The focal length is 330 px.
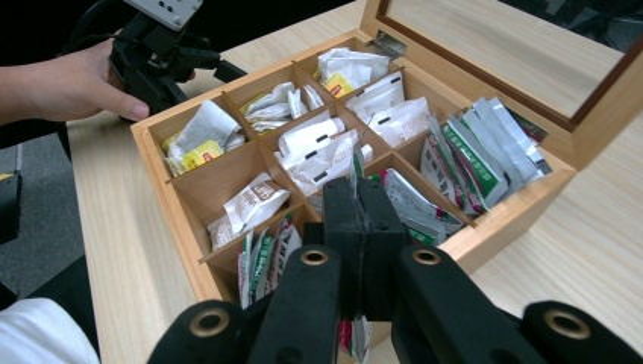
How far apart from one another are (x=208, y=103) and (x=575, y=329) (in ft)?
0.866

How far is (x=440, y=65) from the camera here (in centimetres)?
26.4

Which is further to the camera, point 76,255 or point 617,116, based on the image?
point 76,255

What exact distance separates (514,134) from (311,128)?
141mm

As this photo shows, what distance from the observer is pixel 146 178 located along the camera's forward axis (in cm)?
33.1

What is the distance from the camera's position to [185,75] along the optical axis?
37.5 centimetres

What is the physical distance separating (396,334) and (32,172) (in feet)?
5.236

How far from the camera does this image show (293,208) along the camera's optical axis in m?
0.203

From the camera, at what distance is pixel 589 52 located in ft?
0.699

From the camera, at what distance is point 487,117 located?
0.219 m

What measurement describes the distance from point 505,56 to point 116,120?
1.346 feet

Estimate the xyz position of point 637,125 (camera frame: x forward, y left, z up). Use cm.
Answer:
(31.7, -30.8, 5.6)

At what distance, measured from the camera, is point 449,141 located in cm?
22.4

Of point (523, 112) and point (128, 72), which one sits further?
point (128, 72)

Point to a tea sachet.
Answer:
[355, 169]

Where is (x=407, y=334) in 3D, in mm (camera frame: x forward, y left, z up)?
(74, -20, -34)

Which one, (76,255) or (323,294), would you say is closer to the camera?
(323,294)

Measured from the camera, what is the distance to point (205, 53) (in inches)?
14.30
